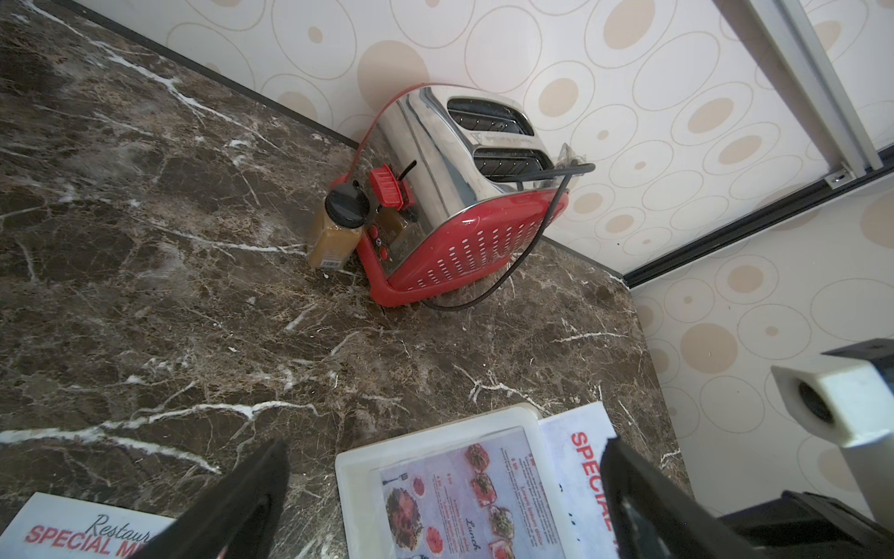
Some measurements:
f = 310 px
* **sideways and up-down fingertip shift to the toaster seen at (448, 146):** right 0.6 cm, up 5.8 cm
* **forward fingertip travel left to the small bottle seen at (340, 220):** 23.9 cm
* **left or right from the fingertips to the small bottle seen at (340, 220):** left
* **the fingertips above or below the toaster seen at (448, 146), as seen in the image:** below
